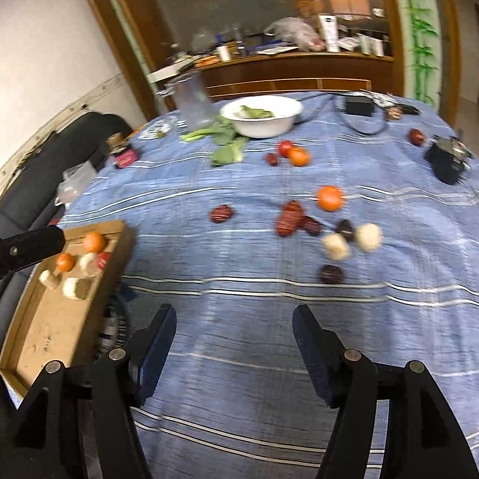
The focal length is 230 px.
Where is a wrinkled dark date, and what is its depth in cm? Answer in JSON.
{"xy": [220, 213], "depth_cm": 29.7}
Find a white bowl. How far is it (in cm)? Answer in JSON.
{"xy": [256, 131], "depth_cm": 38.5}
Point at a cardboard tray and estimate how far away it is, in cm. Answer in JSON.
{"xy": [51, 327], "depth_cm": 26.9}
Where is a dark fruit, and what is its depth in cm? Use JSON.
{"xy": [330, 275], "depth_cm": 20.9}
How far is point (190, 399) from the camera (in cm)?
18.2
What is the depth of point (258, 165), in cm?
36.2
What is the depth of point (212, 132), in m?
0.459
